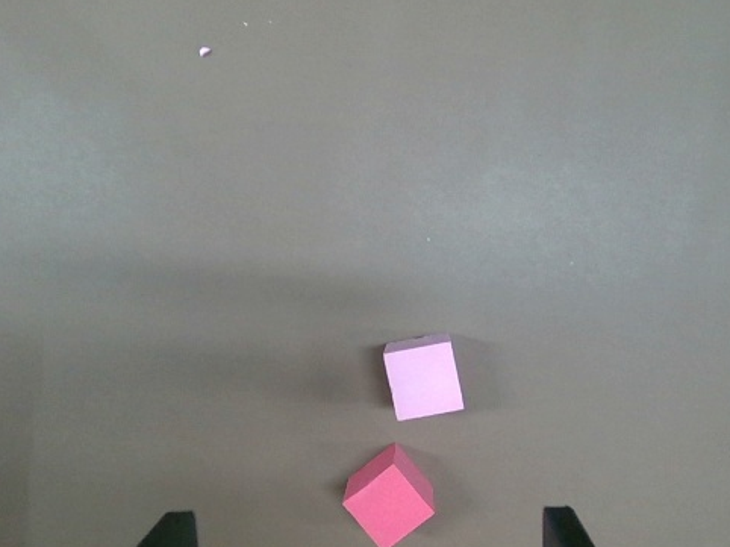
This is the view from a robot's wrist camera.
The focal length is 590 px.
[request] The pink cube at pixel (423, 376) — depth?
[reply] 19.9 in
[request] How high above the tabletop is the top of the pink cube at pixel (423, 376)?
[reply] 2.2 in
